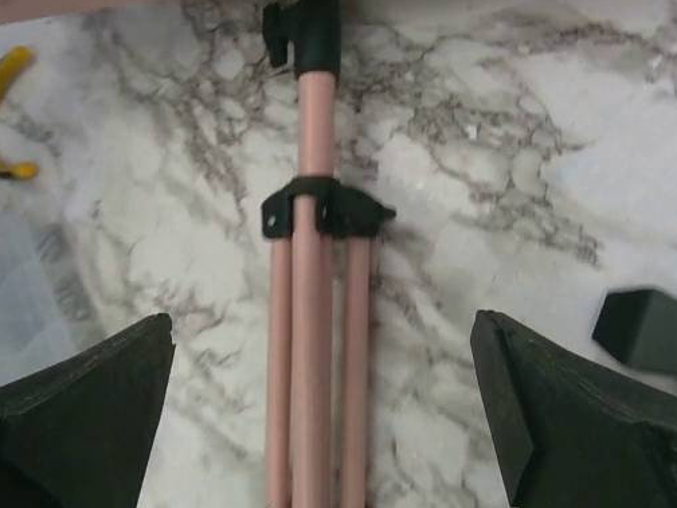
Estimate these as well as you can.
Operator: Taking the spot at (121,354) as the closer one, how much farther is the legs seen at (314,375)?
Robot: 12.4 cm
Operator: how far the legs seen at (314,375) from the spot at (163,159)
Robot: 20.7 cm
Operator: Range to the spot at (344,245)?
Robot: 29.3 cm
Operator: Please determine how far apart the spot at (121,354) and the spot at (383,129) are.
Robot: 21.2 cm
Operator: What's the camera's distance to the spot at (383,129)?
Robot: 29.3 cm
